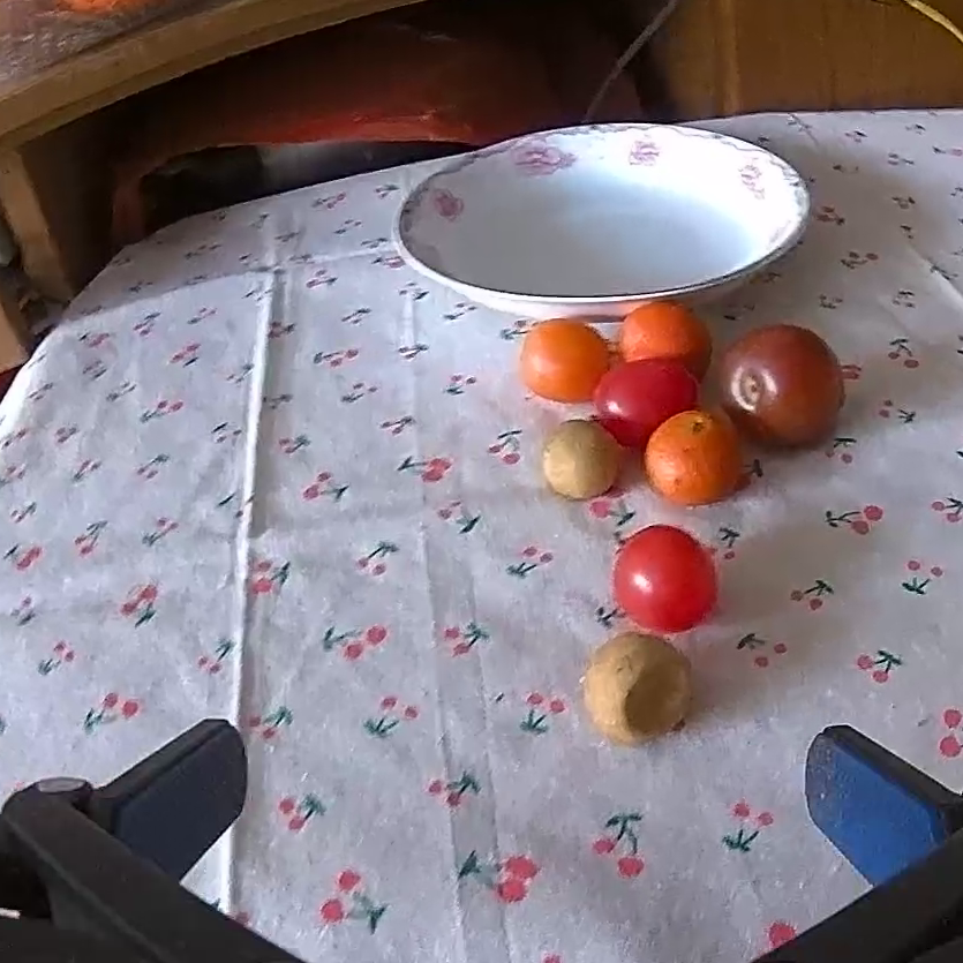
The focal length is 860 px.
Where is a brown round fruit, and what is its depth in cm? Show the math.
Pixel: (637, 689)
Edges: (630, 632), (645, 743)
Size in the image = √((645 − 630)² + (743 − 632)²) = 112 px
Physical size ≈ 2.8 cm
Distance from the camera = focal length × physical size ÷ size in the image = 860 × 2.8 ÷ 112 = 21.5 cm
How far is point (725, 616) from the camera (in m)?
0.24
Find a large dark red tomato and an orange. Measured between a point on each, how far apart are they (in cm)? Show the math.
Large dark red tomato: pixel (783, 385), depth ≈ 26.5 cm
Orange: pixel (694, 458), depth ≈ 26.1 cm
Difference across the image ≈ 3.9 cm
Depth difference = 26.5 − 26.1 = 0.4 cm
Distance = √(difference across the image² + depth difference²) = √(3.9² + 0.4²) = 3.9 cm
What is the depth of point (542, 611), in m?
0.25
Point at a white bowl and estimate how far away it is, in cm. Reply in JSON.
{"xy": [602, 273], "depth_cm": 36.6}
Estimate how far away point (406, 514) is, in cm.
28.5
